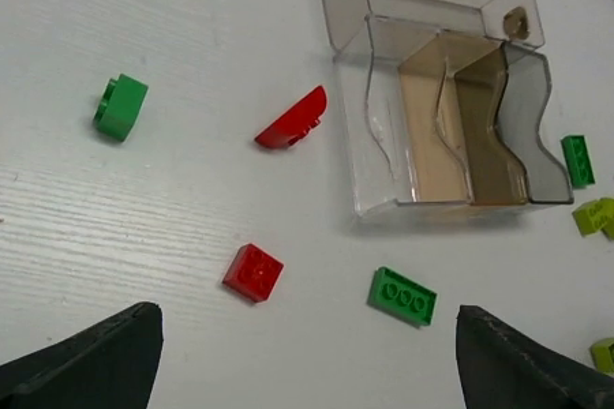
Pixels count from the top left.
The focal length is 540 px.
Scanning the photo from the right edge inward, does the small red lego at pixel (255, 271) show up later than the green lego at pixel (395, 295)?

Yes

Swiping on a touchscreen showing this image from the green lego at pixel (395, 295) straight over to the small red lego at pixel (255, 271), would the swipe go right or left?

Left

